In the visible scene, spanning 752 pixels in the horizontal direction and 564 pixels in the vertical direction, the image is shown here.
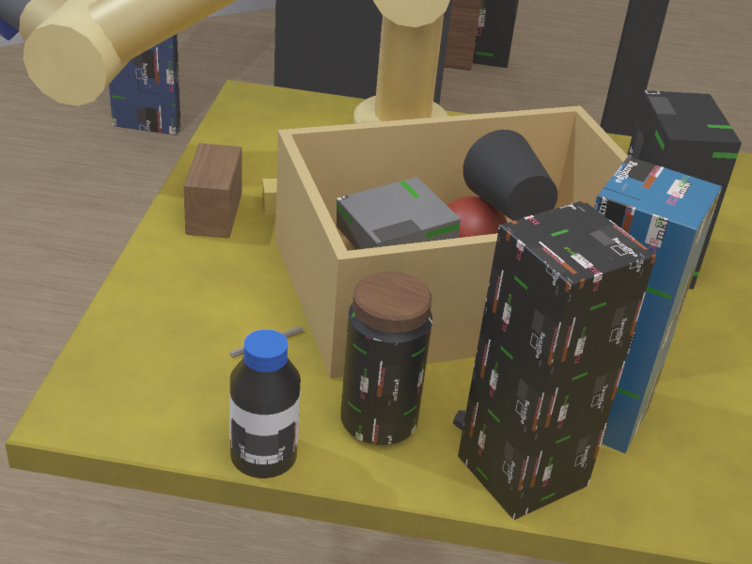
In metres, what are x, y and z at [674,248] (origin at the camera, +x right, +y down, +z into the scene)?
(0.199, -0.022, 0.691)

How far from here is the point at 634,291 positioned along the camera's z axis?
0.655m

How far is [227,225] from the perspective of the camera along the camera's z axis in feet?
3.218

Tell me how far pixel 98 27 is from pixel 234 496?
0.472 metres

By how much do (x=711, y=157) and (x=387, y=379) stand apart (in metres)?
0.366

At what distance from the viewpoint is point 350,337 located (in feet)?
2.439

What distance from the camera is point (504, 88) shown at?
10.795 feet

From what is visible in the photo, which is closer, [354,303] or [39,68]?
[354,303]

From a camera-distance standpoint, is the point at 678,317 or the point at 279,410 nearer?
the point at 279,410

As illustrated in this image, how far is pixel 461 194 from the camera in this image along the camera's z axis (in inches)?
40.01

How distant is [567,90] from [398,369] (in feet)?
8.956

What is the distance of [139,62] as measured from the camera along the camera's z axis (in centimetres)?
277.4

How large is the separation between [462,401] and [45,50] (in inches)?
19.94

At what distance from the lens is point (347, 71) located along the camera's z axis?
254.2cm

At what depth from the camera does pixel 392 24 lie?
1.060 m

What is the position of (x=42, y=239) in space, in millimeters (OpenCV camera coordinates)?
(-790, -101, 2457)
